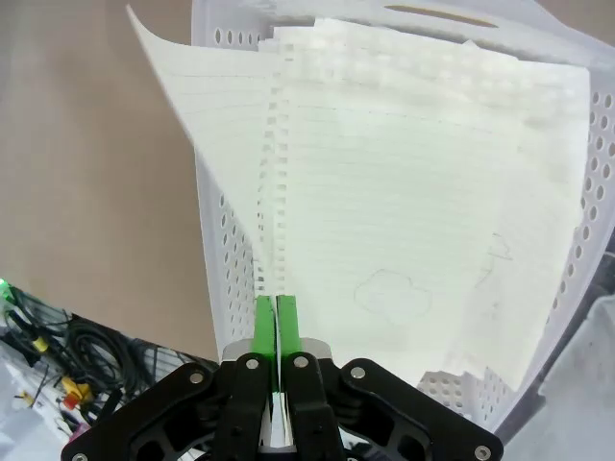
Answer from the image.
closest between the spot at pixel x=316, y=122 and the spot at pixel x=135, y=354 = The spot at pixel x=316, y=122
the spot at pixel x=372, y=56 z distance from camera = 16.2 centimeters
viewer distance to the spot at pixel x=393, y=48 = 15.6 centimeters
distance from the spot at pixel x=316, y=122 to the spot at pixel x=158, y=393 = 15.6 centimeters
distance camera to the spot at pixel x=559, y=312 = 16.7 centimeters
